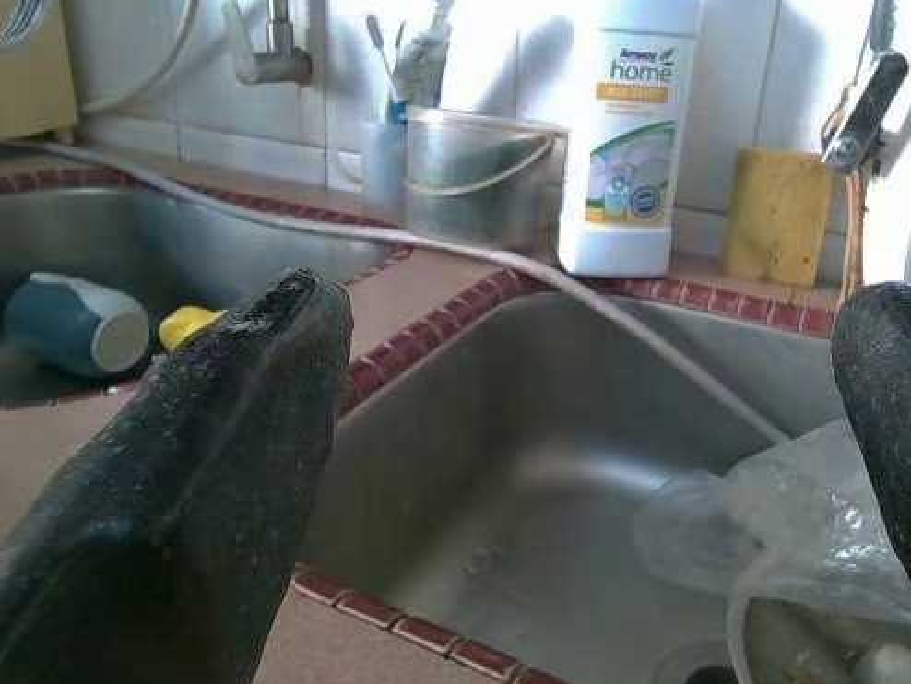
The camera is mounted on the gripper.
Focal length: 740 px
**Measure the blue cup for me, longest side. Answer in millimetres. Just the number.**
118

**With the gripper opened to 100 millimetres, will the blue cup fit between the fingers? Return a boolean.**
True

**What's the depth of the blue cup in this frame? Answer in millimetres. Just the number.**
615

